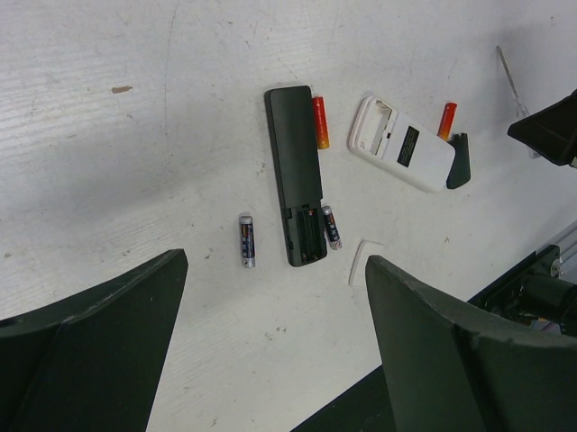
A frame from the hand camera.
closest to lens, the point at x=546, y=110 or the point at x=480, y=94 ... point at x=546, y=110
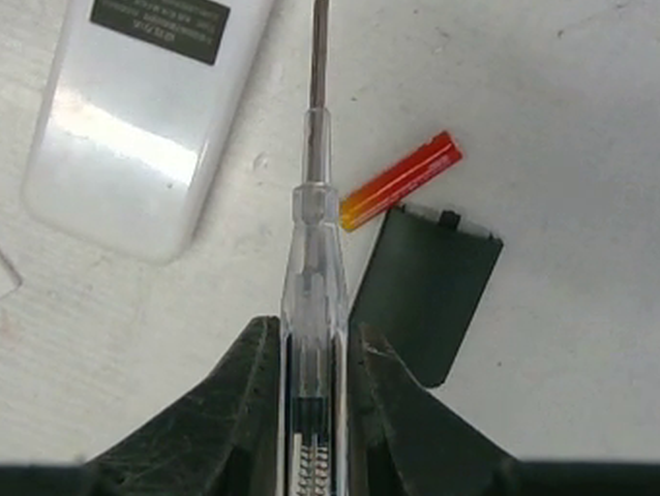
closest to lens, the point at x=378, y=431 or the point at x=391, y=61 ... point at x=378, y=431
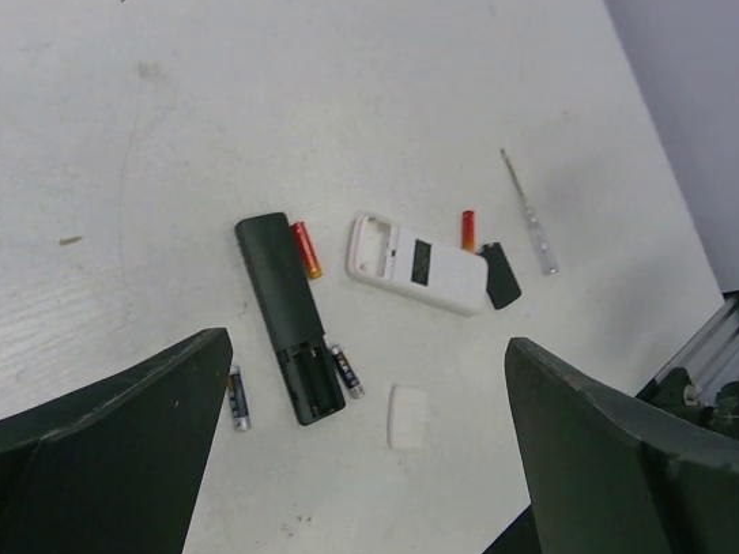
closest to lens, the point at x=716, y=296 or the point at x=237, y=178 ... point at x=237, y=178
